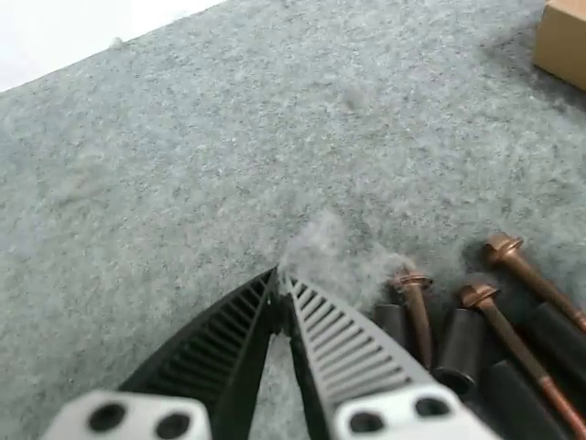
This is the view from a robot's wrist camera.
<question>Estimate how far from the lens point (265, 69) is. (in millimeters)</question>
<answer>Close to 309 millimeters.</answer>
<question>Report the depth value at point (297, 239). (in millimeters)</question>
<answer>Estimated at 219 millimeters.</answer>
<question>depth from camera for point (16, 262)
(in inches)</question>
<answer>It's about 10.0 inches away.</answer>
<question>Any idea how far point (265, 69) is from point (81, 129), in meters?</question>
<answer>roughly 0.146 meters</answer>
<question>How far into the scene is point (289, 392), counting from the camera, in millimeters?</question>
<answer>180 millimeters from the camera.</answer>
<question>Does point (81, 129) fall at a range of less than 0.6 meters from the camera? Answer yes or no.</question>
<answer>Yes</answer>
